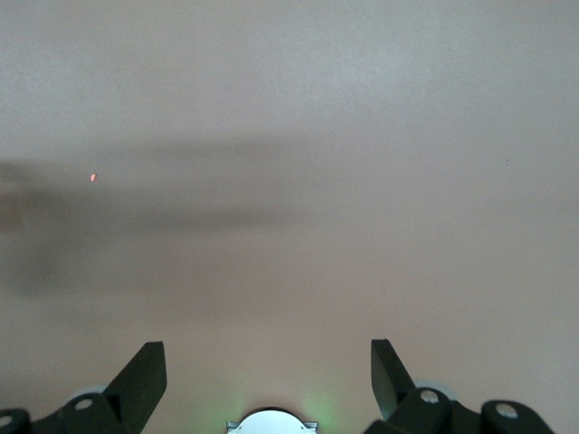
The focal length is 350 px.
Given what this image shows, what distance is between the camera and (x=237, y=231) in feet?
1.907

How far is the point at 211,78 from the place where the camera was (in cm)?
50.8

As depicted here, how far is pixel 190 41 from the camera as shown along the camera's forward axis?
493mm

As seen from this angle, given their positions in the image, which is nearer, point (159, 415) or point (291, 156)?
point (291, 156)

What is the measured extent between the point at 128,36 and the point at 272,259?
39.8 centimetres

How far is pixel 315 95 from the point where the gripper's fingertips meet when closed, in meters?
0.427

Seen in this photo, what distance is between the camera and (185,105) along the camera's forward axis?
0.521m

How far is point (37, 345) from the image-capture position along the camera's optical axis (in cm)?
65.8

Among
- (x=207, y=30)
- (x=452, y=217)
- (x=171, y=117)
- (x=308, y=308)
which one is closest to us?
(x=207, y=30)

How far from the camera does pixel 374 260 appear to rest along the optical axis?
594mm

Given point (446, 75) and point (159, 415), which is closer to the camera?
point (446, 75)

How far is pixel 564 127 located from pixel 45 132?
791 millimetres

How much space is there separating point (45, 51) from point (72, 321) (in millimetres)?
455

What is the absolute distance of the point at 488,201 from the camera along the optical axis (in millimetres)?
558

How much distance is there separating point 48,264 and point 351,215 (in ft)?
1.736

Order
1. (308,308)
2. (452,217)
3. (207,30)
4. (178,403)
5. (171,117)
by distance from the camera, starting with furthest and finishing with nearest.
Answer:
(178,403)
(308,308)
(452,217)
(171,117)
(207,30)

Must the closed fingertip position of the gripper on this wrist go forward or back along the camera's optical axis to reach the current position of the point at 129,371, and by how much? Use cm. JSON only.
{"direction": "back", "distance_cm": 4.1}

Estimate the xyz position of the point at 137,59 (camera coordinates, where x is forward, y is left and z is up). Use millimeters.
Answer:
(502, 224, 230)

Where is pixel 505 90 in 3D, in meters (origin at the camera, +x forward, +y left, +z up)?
(0.507, -0.312, 0.187)

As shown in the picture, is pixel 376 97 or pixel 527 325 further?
pixel 527 325

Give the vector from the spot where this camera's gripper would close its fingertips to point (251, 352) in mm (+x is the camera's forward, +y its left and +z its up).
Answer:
(491, 66, -191)

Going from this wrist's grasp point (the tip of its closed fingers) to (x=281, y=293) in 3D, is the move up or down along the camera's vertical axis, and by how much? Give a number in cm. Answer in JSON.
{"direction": "down", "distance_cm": 7.2}

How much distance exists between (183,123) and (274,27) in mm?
192

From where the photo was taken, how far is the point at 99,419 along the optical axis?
0.313 ft

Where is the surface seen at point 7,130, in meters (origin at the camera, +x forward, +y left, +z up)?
(0.535, 0.439, 0.136)

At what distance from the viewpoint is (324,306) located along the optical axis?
2.041 ft

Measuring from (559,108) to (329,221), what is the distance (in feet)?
1.241
